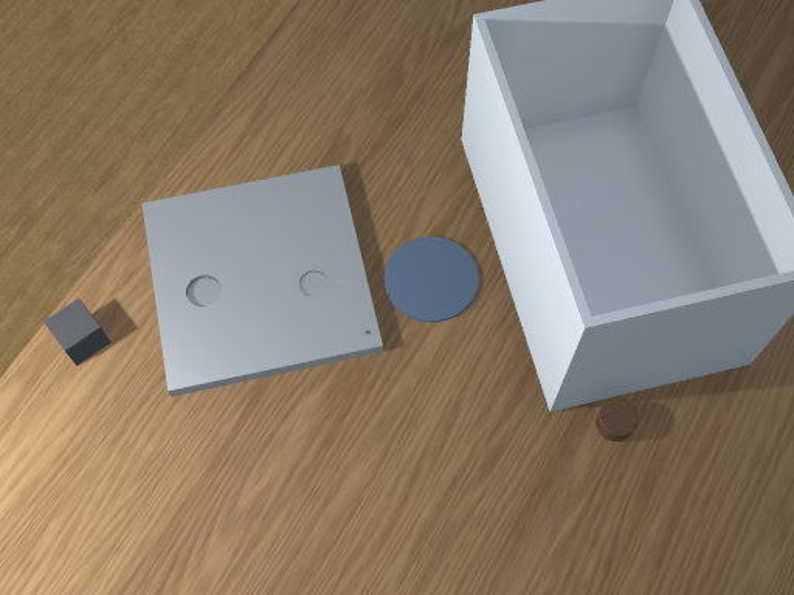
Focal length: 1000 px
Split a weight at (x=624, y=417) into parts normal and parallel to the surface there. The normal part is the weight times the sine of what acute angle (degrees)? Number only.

90

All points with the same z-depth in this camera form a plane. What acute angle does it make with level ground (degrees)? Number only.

25

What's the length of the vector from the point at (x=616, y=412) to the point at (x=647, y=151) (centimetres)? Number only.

31.3

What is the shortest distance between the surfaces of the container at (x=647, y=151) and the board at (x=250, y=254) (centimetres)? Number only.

14.0

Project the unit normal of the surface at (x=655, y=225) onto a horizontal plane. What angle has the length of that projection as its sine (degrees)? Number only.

0

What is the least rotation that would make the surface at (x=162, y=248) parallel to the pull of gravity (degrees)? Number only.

90

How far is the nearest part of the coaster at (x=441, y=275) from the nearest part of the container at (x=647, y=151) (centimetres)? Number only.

2.8

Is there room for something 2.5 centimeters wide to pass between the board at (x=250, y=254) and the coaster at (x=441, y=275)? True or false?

False.

